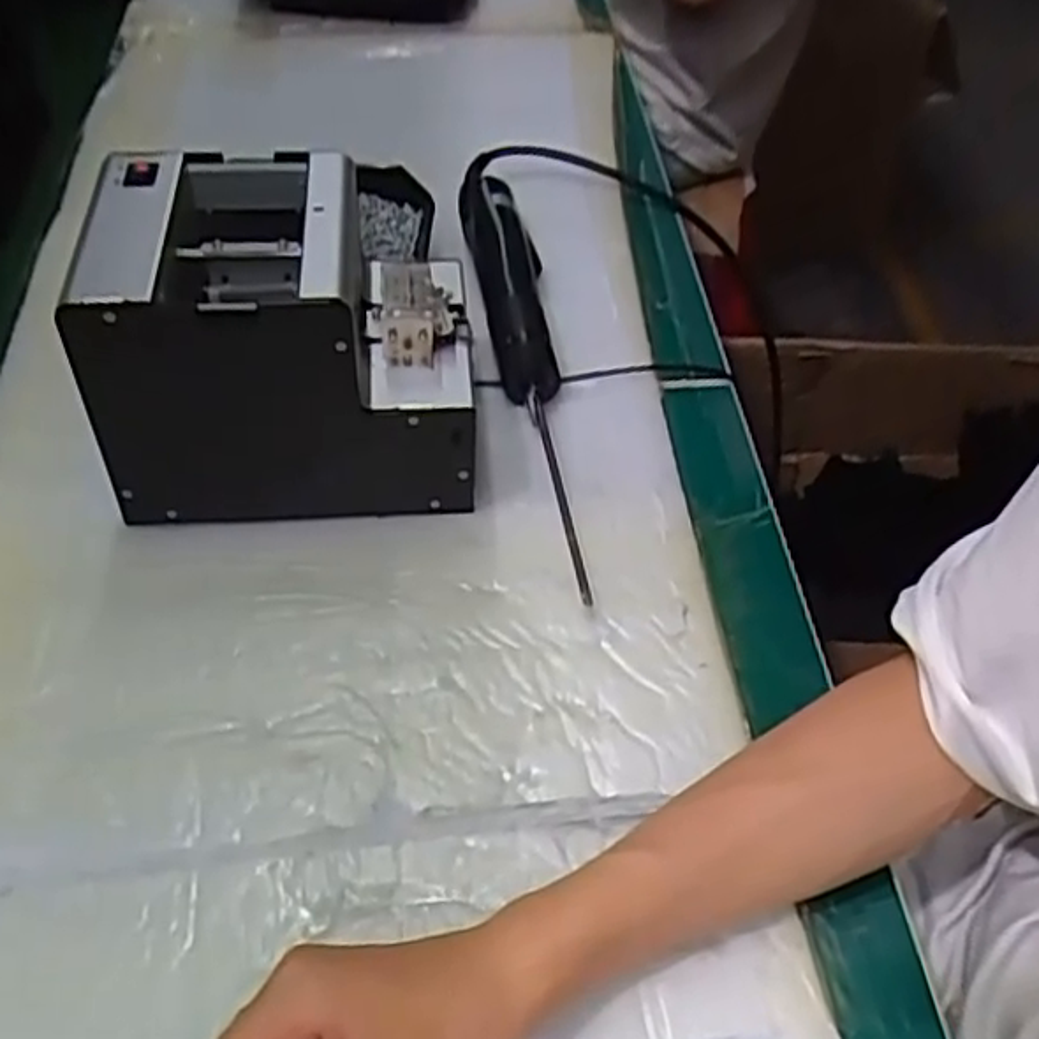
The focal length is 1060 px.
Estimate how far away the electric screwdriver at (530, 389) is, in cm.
62.1
